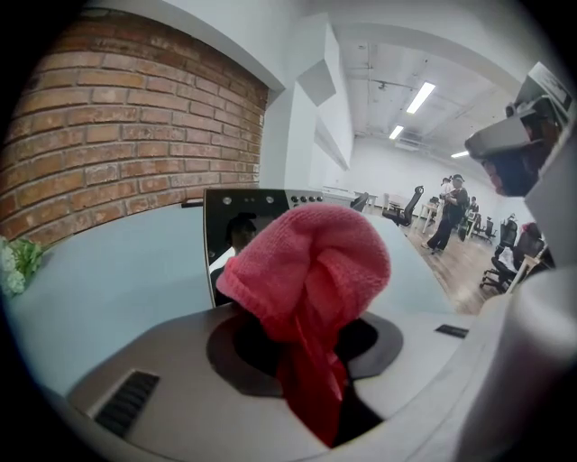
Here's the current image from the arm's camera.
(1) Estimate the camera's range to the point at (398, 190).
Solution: About 390.0 cm.
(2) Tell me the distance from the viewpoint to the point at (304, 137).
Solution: About 83.0 cm.
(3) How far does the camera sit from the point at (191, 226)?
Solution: About 27.0 cm.
